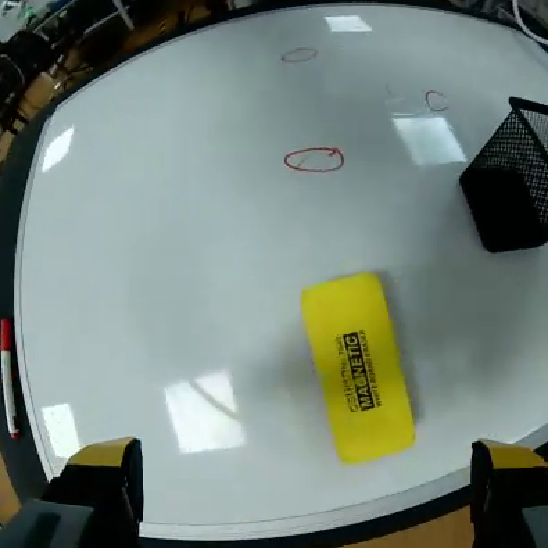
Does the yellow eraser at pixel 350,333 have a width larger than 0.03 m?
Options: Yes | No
Yes
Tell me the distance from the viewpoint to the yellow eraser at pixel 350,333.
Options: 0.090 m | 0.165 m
0.165 m
